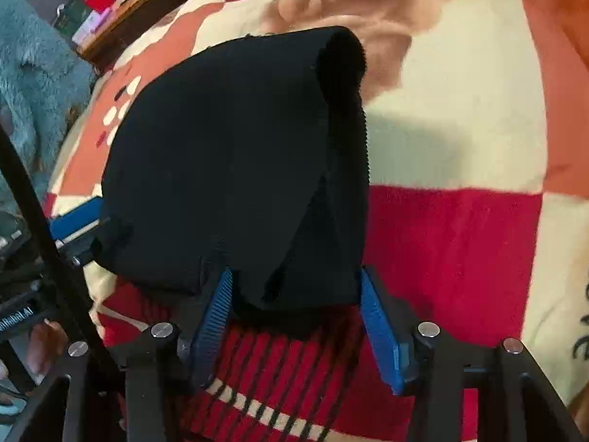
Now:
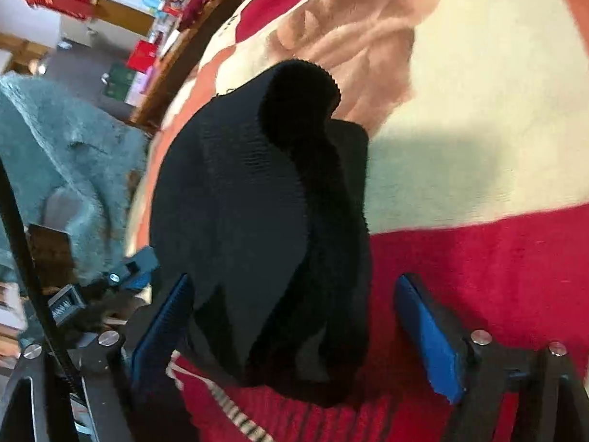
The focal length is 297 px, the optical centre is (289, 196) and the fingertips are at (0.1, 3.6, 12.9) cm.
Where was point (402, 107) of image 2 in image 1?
[389, 93]
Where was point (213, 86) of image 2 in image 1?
[193, 35]
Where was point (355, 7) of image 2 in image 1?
[360, 4]
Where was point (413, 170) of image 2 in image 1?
[390, 141]
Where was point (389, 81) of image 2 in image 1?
[381, 70]
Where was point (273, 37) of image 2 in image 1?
[272, 5]
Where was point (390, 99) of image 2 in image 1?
[379, 84]
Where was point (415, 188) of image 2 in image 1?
[390, 156]
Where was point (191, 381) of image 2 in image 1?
[117, 325]
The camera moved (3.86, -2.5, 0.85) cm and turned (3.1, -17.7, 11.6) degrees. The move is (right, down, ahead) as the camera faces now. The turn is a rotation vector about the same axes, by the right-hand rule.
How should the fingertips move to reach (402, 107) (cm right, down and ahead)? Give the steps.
Same point in image 1: (389, 93)
Lens distortion: large, but it has little effect on this depth
Corrected for the turn = (389, 93) rotated by (-3.1, 17.7, -11.6) degrees = (476, 66)
Shift in x = 476 − 402 = 74 px
Pixels from centre = 476 − 289 = 187 px
Depth = (focal length × move right − pixels from centre × move ahead) / shift = (297 × 3.86 − 187 × 0.85) / 74 = (1146.42 − 158.95) / 74 = 987.47 / 74 = 13.3 cm
Right of the camera ≈ 5.5 cm
Down from the camera ≈ -4.4 cm
From the fingertips = (right, down, depth) − fingertips = (5.5, -4.4, 13.3) − (0.1, 3.6, 12.9) = (5.4, -8.0, 0.4) cm
Is that point where the fingertips would close? no
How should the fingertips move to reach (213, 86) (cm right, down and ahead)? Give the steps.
Same point in image 1: (193, 35)
Lens distortion: too large to triangulate
Estimated depth ≈ 31.3 cm
Right of the camera ≈ -8.7 cm
Down from the camera ≈ -12.6 cm
From the fingertips = (right, down, depth) − fingertips = (-8.7, -12.6, 31.3) − (0.1, 3.6, 12.9) = (-8.8, -16.2, 18.4) cm
Is that point where the fingertips would close? no
